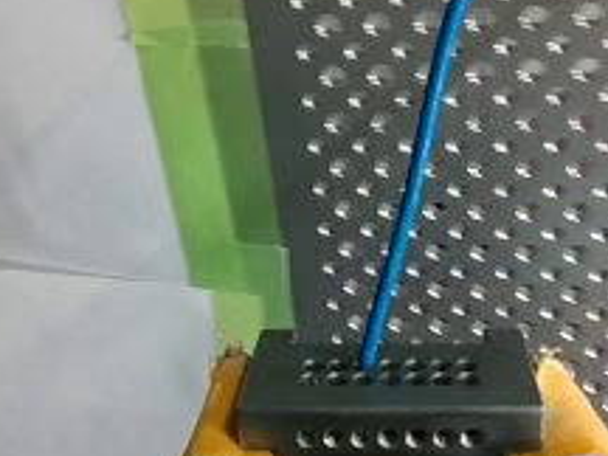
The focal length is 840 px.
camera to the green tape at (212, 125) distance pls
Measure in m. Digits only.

0.38

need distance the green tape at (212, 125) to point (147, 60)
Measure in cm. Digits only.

4

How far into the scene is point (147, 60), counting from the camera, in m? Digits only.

0.37

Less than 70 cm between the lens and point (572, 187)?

Yes.

